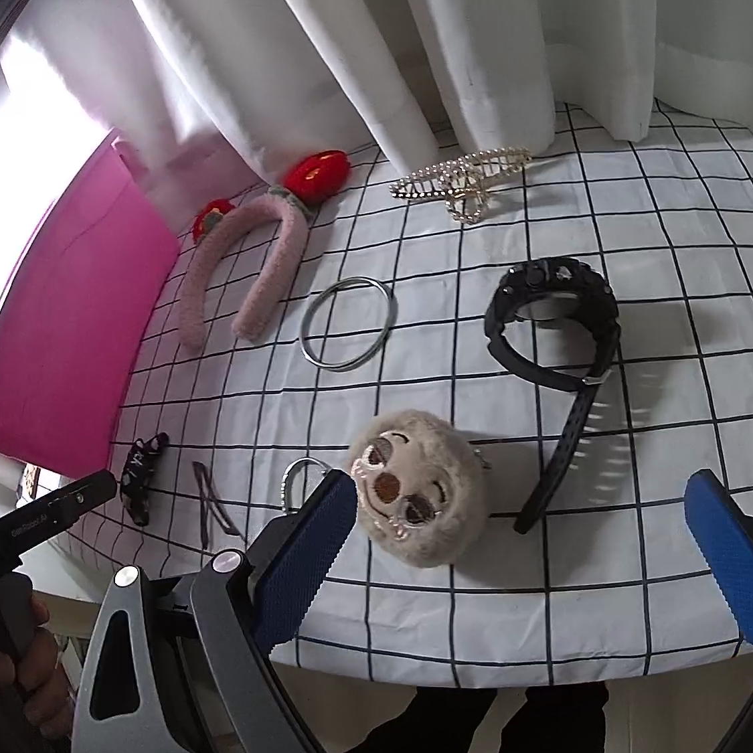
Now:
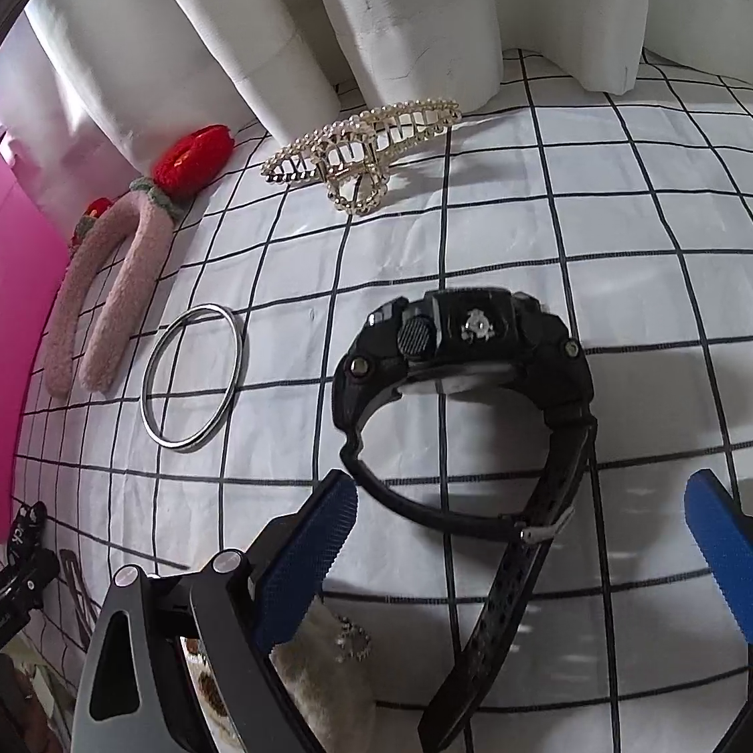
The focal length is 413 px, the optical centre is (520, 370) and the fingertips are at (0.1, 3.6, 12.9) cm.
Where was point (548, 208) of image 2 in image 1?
[592, 222]
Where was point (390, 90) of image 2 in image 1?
[483, 138]
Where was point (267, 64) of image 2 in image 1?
[395, 114]
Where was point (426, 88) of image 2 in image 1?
[507, 139]
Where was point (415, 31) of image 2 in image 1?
[502, 103]
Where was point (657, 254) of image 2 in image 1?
[658, 248]
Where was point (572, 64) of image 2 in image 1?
[604, 120]
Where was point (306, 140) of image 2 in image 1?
[427, 171]
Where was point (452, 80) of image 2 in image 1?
[524, 134]
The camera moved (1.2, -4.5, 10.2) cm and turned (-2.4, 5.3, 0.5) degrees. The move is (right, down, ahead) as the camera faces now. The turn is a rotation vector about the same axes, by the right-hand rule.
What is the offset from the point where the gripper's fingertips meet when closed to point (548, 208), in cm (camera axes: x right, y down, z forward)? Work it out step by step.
In image 1: (592, 222)
Lens distortion: small
With the camera's turn undone = (592, 222) rotated by (2.4, -5.3, -0.5) degrees = (553, 204)
Disparity in x = 553 - 548 = 5 px, too small to triangulate
Depth ≈ 16.8 cm
Right of the camera ≈ 1.2 cm
Down from the camera ≈ -7.0 cm
From the fingertips = (right, down, depth) - fingertips = (1.2, -7.0, 16.8) - (0.1, 3.6, 12.9) = (1.1, -10.6, 3.9) cm
Would the fingertips close on that exact spot? no
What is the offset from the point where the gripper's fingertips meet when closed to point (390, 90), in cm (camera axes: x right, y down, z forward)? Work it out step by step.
In image 1: (483, 138)
Lens distortion: too large to triangulate
Depth ≈ 17.4 cm
Right of the camera ≈ -6.9 cm
Down from the camera ≈ -15.0 cm
From the fingertips = (right, down, depth) - fingertips = (-6.9, -15.0, 17.4) - (0.1, 3.6, 12.9) = (-7.0, -18.6, 4.5) cm
Would the fingertips close on that exact spot? no
